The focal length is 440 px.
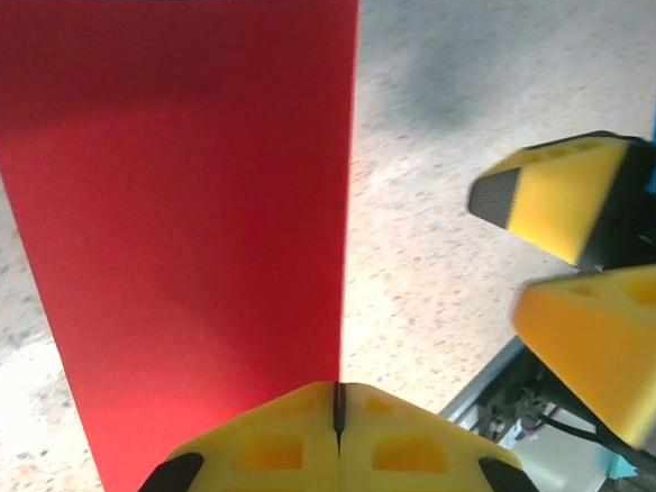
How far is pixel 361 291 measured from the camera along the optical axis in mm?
243

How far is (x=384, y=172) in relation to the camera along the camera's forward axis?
0.229 m

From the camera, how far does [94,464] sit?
0.173 metres

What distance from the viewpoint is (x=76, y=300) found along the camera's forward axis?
0.152m

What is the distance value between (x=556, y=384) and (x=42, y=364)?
40.8 cm

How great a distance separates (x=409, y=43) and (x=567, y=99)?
187mm

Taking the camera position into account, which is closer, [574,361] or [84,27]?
[574,361]

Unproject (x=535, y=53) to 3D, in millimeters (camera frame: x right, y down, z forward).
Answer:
(139, -129, 288)

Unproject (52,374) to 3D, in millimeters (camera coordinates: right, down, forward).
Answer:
(-97, 45, 154)

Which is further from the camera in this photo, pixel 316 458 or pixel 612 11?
pixel 612 11

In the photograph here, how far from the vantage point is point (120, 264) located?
6.19 inches

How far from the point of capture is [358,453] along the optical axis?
6.3cm

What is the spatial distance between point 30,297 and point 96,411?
0.053 meters

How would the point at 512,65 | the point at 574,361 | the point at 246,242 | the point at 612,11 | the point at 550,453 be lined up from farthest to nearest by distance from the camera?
the point at 550,453 → the point at 612,11 → the point at 512,65 → the point at 246,242 → the point at 574,361

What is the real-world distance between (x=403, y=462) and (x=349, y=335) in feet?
0.583

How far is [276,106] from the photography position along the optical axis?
17.7 centimetres

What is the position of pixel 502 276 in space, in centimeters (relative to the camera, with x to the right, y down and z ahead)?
(13.8, 2.4, 34.3)

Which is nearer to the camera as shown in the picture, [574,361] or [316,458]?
[316,458]

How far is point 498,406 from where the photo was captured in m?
0.382

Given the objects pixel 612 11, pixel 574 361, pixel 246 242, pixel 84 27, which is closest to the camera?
pixel 574 361

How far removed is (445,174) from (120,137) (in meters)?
0.182

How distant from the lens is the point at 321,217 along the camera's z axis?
0.669 ft
